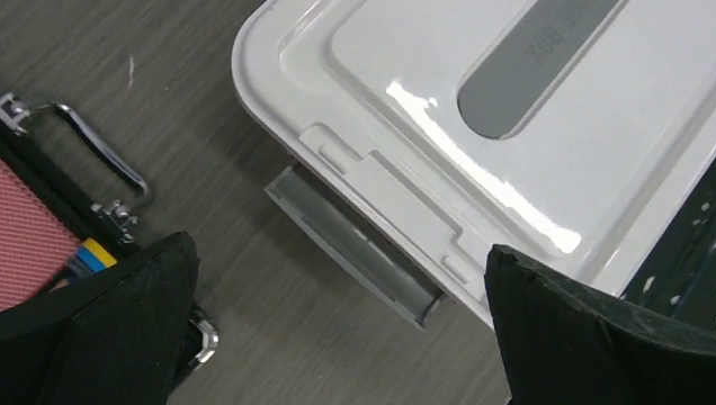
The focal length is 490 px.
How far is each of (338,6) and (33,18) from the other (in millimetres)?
259

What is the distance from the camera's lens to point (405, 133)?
0.707 feet

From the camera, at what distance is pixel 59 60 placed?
0.34 m

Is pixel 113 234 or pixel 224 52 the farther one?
pixel 224 52

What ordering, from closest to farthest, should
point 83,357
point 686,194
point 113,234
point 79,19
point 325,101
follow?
point 83,357 → point 325,101 → point 686,194 → point 113,234 → point 79,19

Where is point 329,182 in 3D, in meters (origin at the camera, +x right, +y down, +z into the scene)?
(-0.013, -0.009, 0.213)

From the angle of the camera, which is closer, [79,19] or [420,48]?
[420,48]

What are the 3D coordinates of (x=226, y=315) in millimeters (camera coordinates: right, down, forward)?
(-92, 80, 343)

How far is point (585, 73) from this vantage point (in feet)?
0.76

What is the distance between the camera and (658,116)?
23.7 cm

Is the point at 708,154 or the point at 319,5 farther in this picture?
the point at 708,154

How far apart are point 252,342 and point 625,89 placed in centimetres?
27.8

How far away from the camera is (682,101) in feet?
0.79

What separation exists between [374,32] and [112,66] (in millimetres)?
227

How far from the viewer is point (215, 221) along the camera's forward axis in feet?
1.14

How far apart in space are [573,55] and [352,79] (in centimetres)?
11.0

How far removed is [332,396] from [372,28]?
257 millimetres

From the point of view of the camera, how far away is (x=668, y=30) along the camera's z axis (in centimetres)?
24.5

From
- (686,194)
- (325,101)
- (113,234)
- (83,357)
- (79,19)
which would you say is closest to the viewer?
(83,357)

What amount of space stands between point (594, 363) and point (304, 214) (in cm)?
17.5

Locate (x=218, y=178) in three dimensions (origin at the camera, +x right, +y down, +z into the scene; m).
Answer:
(-0.101, -0.018, 0.350)

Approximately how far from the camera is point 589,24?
0.24m

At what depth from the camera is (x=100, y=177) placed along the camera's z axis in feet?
1.09
